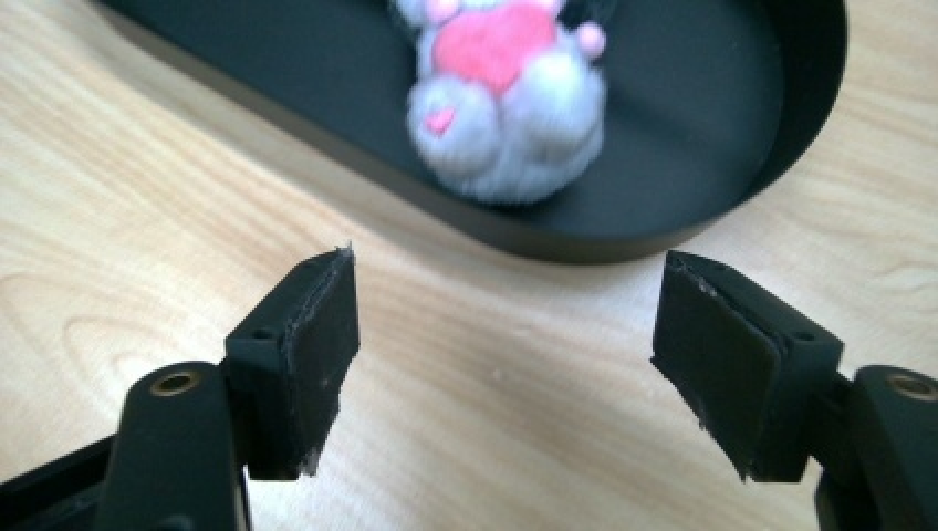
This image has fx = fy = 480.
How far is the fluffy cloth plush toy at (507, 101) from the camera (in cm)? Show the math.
Real size ≈ 4.8 cm
Endpoints: (410, 101), (602, 101)
Size in pixels = 602 − 410 = 192 px
Depth = focal length × real size ÷ size in pixels = 480 × 4.8 ÷ 192 = 12.0 cm
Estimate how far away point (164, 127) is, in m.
0.174
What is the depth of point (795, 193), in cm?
16.1
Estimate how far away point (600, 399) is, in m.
0.146
